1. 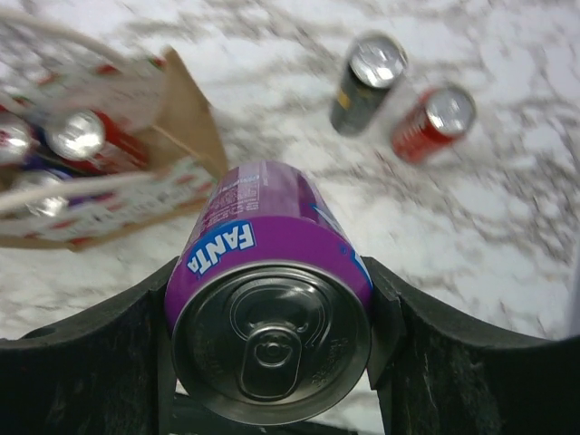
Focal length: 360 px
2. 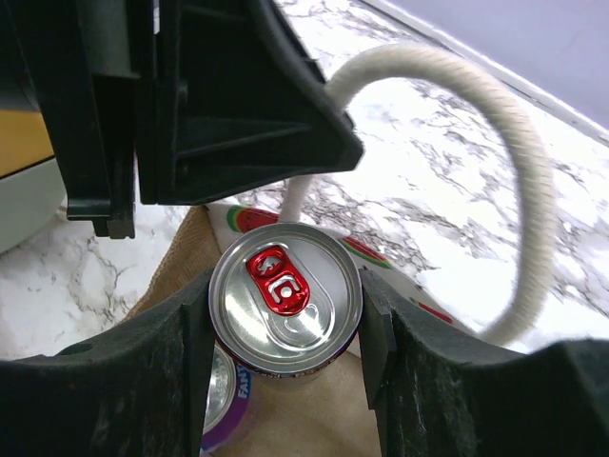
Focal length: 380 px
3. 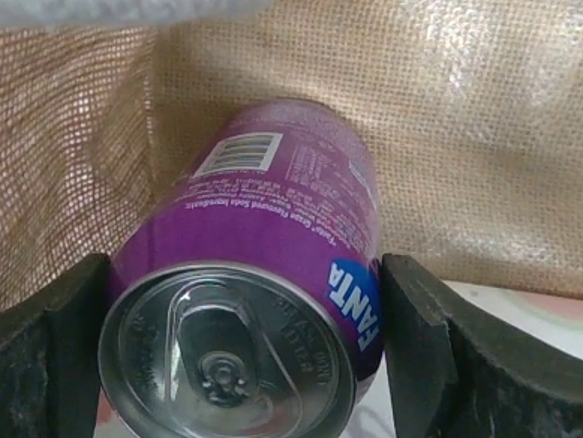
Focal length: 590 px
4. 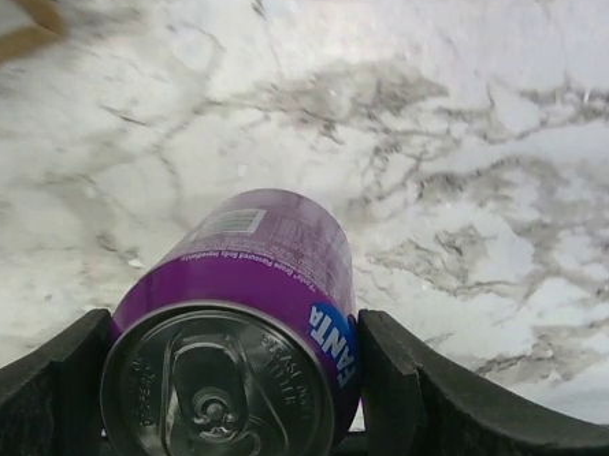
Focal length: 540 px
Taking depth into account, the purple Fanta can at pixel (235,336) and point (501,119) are 9.6 inches apart.
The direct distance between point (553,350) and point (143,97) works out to 11.3 inches.
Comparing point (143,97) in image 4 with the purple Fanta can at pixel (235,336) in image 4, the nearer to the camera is the purple Fanta can at pixel (235,336) in image 4.
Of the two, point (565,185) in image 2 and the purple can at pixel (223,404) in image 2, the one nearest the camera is the purple can at pixel (223,404) in image 2.
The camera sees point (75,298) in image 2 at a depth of 12.8 inches.
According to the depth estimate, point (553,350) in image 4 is 13.5 inches from the camera.
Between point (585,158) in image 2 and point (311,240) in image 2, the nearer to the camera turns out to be point (311,240) in image 2.
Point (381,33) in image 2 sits 20.8 inches from the camera.
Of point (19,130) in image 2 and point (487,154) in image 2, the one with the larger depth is point (487,154) in image 2.
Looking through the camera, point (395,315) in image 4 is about 12.8 inches away.
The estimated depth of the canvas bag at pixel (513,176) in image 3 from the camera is 8.4 inches.
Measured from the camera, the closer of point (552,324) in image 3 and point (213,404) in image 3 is point (213,404) in image 3.
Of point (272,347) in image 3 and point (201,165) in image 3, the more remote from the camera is point (201,165) in image 3.
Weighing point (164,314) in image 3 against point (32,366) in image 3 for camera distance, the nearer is point (32,366) in image 3.
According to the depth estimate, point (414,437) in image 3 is 4.5 inches from the camera.
